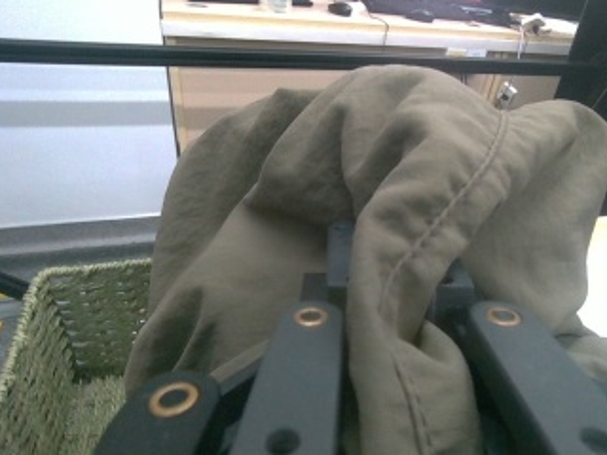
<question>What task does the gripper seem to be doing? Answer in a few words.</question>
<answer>Moving a piece of fabric</answer>
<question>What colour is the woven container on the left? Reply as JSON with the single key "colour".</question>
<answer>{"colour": "green"}</answer>
<question>I want to know how far the basket seen at (69, 321) is from the camera.</question>
<answer>1.1 ft</answer>
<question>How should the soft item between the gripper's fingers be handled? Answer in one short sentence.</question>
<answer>Keep a firm grip on a fold of the cloth and move slowly so it doesn't snag on the basket or the bar.</answer>
